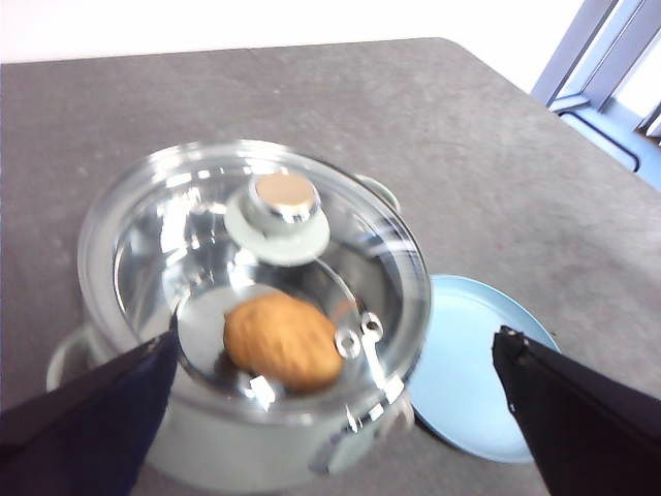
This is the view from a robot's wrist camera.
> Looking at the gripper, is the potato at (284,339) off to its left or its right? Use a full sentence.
From the hand's current position, the potato at (284,339) is to the left.
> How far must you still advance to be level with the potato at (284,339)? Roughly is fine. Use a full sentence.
The fingertips would draw even with the potato at (284,339) after a forward move of 7 inches.
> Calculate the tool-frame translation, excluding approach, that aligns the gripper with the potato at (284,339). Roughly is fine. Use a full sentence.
It's 1 inch to the left and 4 inches down in the gripper's frame.
